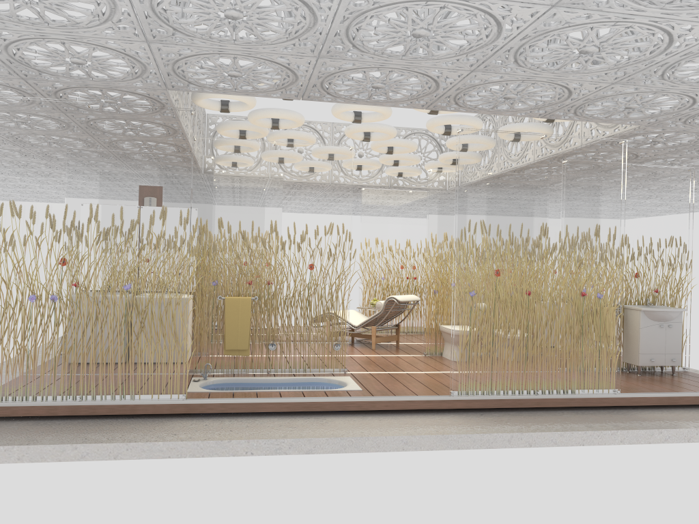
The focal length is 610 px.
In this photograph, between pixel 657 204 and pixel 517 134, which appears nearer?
pixel 517 134

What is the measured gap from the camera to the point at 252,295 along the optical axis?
6.74 m

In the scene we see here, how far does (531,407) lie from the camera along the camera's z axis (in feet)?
20.4

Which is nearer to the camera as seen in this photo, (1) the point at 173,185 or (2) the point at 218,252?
(1) the point at 173,185

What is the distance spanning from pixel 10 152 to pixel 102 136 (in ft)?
2.46

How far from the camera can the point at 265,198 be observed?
22.2 ft

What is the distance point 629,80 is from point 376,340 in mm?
5193

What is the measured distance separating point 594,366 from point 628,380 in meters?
1.19

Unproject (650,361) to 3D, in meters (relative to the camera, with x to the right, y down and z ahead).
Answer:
(3.62, 1.20, 7.29)

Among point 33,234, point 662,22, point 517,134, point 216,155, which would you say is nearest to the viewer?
point 662,22

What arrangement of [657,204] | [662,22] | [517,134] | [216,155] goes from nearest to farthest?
[662,22] < [517,134] < [216,155] < [657,204]

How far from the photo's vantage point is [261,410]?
5545mm

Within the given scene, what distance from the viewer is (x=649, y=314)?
7.26m

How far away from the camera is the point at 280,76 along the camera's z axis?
16.5 ft

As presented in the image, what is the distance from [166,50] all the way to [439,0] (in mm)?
2102

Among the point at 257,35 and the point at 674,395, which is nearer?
the point at 257,35

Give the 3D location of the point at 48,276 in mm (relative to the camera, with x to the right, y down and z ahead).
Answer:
(-2580, 126, 5194)

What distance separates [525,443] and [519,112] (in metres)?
3.13

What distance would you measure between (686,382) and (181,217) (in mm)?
5869

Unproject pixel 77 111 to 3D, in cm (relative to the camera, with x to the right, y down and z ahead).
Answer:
(-235, -130, 523)

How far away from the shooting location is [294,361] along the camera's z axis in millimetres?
6830

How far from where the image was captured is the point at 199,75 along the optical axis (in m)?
5.09

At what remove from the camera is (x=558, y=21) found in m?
3.72
